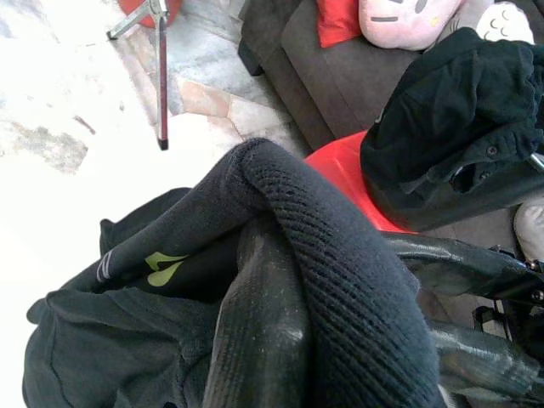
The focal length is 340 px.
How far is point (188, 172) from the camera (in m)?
0.997
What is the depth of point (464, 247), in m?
0.142
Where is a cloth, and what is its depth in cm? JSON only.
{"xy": [369, 319], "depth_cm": 5.0}
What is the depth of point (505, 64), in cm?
44.6
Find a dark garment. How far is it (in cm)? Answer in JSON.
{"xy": [457, 122], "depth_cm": 48.0}
